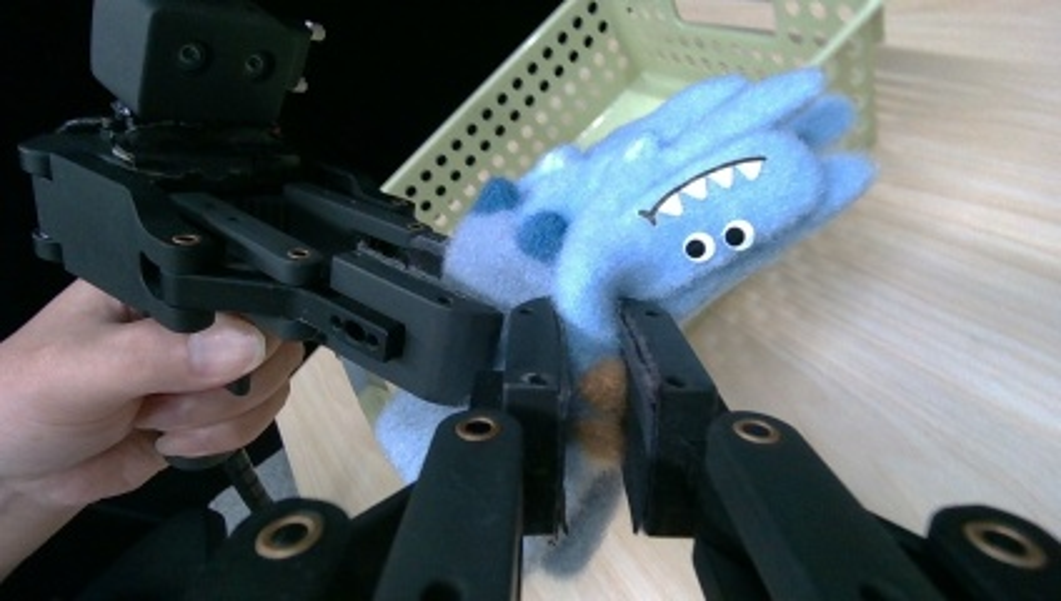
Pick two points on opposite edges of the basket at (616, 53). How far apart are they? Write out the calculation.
Actual span ≈ 25.7 cm
Edges: (436, 131), (879, 40)
Span in pixels = √((879 - 436)² + (131 - 40)²) = 452 px
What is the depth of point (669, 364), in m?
0.07
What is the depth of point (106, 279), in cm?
13.0
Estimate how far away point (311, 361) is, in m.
0.46
